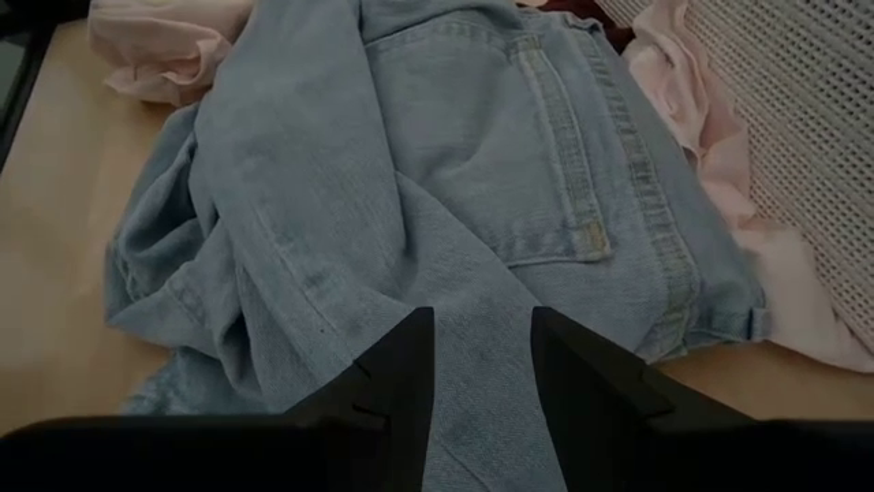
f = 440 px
Would you need to slide right to line up with the pink garment at x=669, y=66?
Answer:
Yes
Work out how far the gripper fingertips are from the teal garment at x=424, y=157. (in millimetres)
Answer:
Approximately 121 millimeters
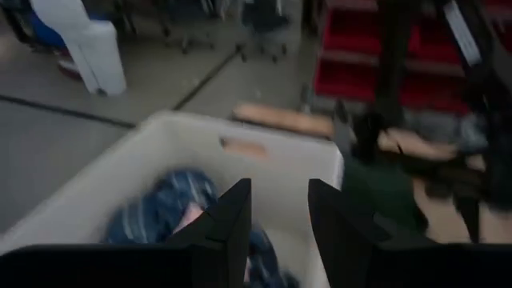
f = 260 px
Would you need to slide right to line up with the white bin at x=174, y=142?
Answer:
No
Work out how far the gripper fingertips are from the pink garment at x=193, y=207. (in millimetres)
Answer:
Approximately 267 millimeters
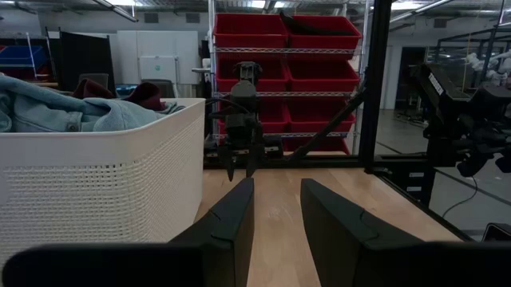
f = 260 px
Would you need to slide right to line up with the maroon garment at x=144, y=96?
Answer:
No
Work out how far the gripper fingertips are from the light blue garment at x=37, y=111. (in millimetres)
Answer:
Approximately 266 millimeters
